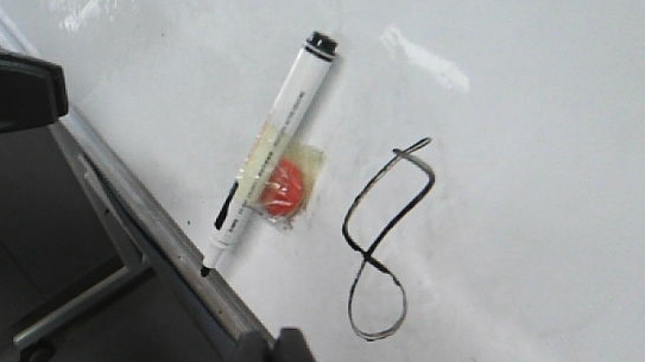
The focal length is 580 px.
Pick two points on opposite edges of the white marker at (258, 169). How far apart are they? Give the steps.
Actual size ≈ 13.9 cm
Opposite edges: (206, 274), (326, 35)
Apparent size = √((326 - 206)² + (274 - 35)²) = 267 px
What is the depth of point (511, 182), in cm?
21.8
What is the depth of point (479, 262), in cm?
22.7
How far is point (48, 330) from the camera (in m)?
1.327
